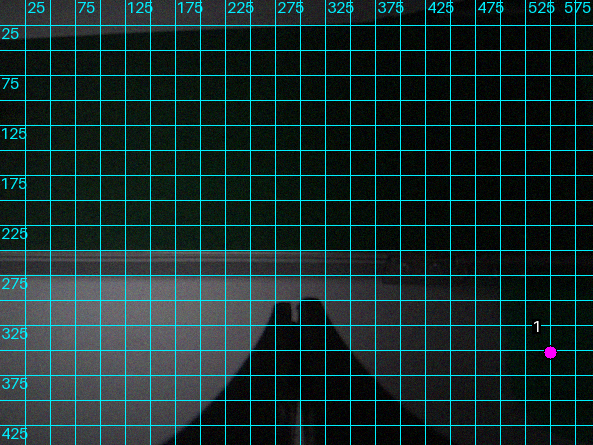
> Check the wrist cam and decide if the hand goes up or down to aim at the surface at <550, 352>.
down
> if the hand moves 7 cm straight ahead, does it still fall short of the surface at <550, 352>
yes
